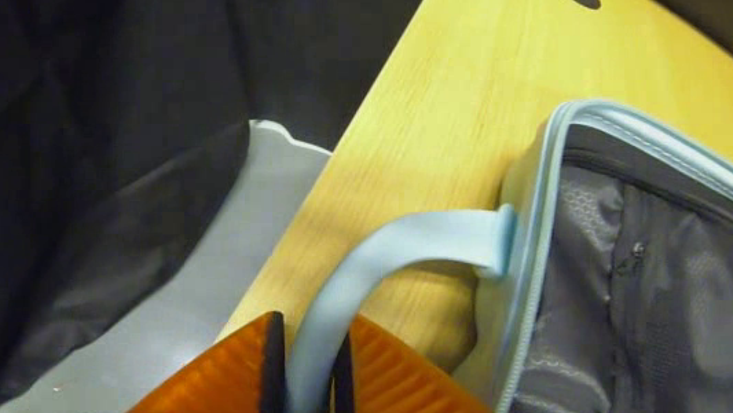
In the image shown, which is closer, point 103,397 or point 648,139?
point 648,139

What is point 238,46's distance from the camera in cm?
69.2

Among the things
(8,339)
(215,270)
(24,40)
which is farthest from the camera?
(215,270)

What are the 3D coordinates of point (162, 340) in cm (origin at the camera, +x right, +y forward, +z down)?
(-37.3, 74.3, 30.5)

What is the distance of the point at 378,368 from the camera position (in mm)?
111

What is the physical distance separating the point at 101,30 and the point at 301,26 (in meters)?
0.340

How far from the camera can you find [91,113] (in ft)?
1.645

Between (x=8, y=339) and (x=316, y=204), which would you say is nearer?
(x=316, y=204)

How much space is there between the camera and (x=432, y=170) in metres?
0.230

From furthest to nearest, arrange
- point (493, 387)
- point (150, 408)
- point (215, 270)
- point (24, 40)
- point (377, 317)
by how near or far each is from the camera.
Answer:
point (215, 270), point (24, 40), point (377, 317), point (493, 387), point (150, 408)

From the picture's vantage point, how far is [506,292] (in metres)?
0.146

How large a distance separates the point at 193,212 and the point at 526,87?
69.2 centimetres

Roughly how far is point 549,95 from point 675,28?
34.2cm

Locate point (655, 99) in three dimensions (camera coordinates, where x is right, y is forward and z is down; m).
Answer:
(0.265, 0.325, -0.094)

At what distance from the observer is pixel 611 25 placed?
366mm

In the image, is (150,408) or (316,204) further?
(316,204)

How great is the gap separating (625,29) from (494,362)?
16.65 inches

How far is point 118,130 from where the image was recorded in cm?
57.0

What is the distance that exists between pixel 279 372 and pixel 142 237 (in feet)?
2.410

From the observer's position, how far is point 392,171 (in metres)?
0.223

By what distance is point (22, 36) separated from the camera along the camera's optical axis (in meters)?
0.319

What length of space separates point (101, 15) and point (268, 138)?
0.566 m

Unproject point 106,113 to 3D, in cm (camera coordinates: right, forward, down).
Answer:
(-36.5, 52.8, -13.9)
